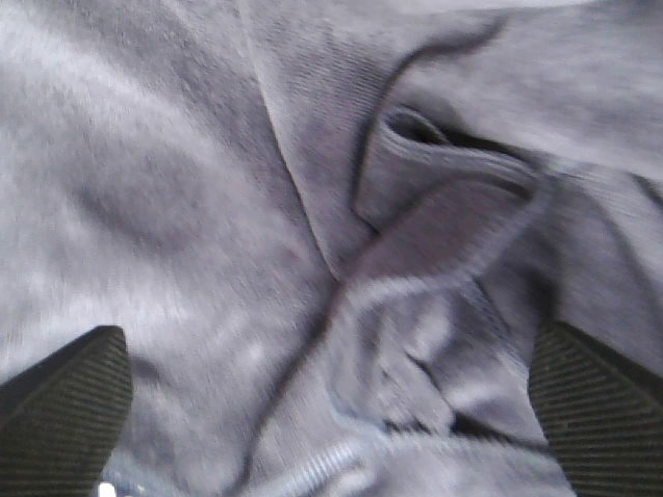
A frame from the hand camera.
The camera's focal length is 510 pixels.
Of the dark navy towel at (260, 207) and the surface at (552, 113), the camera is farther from the dark navy towel at (260, 207).
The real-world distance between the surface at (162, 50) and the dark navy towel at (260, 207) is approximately 63 mm.
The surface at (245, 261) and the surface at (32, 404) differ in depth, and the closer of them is the surface at (32, 404).
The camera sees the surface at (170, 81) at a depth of 176 mm.
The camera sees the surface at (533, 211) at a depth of 167 mm.
